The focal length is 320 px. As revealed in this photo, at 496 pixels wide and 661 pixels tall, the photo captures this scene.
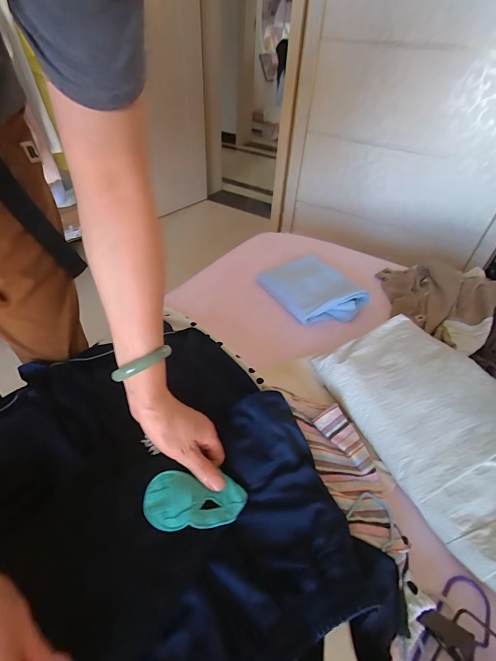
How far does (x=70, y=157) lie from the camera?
282 mm

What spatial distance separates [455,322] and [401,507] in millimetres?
408

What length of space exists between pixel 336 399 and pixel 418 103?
3.279ft

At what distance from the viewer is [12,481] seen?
0.353 m

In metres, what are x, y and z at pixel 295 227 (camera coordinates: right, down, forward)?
(0.208, -0.448, 1.375)

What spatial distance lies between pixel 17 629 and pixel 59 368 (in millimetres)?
297

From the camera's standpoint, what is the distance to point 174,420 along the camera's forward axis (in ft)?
1.108

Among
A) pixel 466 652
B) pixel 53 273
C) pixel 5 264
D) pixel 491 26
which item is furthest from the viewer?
pixel 491 26

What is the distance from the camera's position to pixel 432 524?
36.2 centimetres

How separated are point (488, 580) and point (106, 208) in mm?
527

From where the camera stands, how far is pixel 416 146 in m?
0.999

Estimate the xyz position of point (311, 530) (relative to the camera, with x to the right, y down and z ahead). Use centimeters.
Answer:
(6.6, 20.9, 33.0)

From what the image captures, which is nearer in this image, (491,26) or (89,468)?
(89,468)

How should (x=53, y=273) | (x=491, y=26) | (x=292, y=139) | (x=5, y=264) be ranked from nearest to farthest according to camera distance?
1. (x=5, y=264)
2. (x=53, y=273)
3. (x=491, y=26)
4. (x=292, y=139)

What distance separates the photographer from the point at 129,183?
0.970 feet

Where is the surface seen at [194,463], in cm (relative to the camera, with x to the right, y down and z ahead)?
(-5.9, 14.6, 34.8)

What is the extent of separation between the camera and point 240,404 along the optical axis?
42.1cm

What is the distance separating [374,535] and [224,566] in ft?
0.539

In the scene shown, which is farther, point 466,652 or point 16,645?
point 466,652

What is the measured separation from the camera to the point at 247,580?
0.298 metres

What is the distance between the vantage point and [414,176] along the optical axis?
1.056 metres

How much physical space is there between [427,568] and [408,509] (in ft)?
0.186

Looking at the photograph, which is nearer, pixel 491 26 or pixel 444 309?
pixel 444 309
